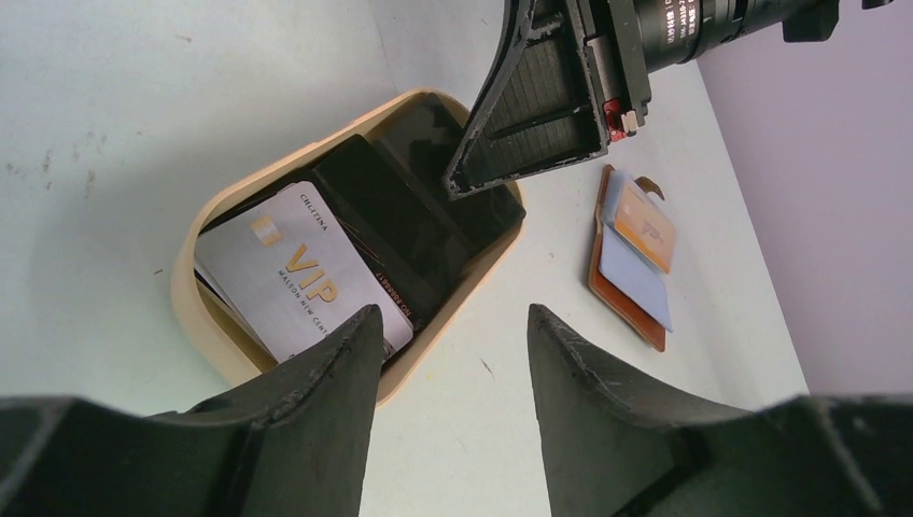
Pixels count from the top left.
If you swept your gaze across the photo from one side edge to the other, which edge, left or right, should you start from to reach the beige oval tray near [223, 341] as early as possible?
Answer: left
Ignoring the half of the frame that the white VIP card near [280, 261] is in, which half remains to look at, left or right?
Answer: right
